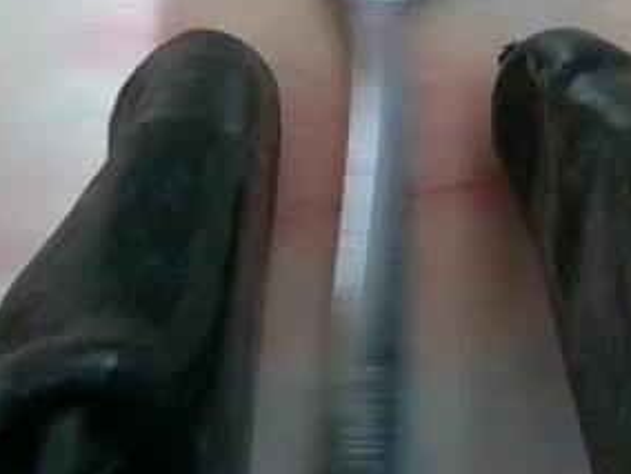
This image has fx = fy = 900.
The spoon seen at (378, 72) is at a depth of 103 millimeters.
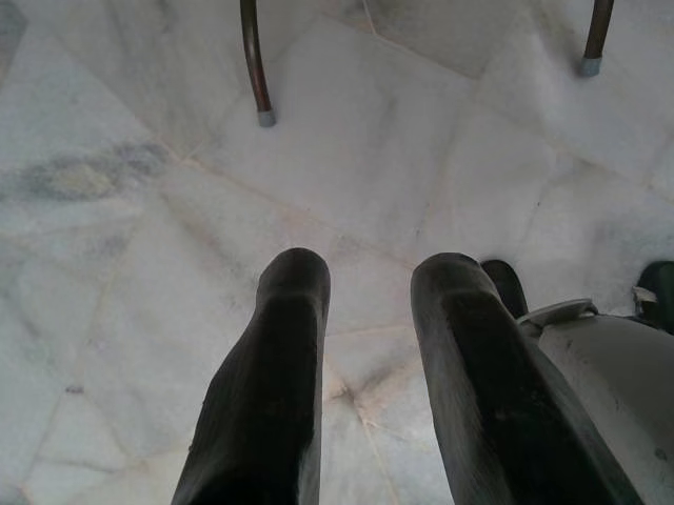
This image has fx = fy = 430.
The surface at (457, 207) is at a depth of 593 millimeters.
